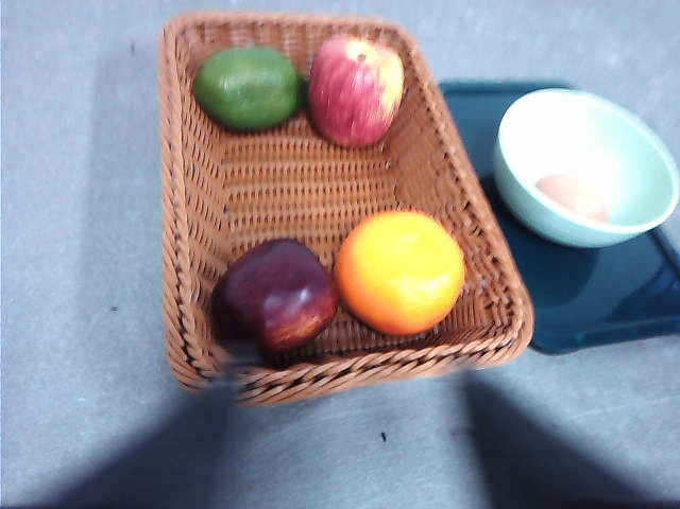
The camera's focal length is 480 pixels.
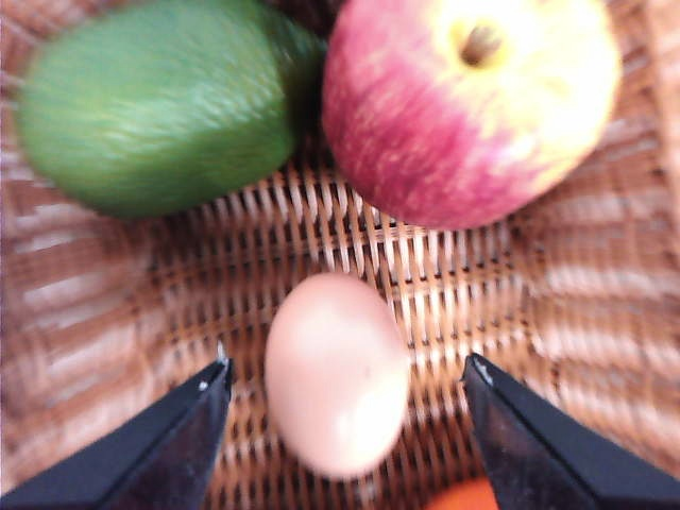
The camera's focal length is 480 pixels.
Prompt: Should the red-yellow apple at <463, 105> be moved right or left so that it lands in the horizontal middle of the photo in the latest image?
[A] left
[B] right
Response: A

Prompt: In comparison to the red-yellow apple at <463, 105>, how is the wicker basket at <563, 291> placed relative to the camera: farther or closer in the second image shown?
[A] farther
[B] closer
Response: A

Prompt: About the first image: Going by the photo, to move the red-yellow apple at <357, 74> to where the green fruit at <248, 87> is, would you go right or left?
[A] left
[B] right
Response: A

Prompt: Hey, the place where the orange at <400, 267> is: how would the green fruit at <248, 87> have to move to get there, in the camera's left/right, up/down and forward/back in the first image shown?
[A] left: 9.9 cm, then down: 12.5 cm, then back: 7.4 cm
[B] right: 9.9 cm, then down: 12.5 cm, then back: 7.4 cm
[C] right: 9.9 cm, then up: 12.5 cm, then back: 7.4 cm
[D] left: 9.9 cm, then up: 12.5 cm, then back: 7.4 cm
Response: B

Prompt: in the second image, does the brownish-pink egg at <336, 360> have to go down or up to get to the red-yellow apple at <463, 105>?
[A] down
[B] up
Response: B

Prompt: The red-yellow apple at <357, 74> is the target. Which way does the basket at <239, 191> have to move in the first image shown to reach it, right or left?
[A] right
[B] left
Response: A

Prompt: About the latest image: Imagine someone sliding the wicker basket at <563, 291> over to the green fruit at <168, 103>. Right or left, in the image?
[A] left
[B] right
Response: A

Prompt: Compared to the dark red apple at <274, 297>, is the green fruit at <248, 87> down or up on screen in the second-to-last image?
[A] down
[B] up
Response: B

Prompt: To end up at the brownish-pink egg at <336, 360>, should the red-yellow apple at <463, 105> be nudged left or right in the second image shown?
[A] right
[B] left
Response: B

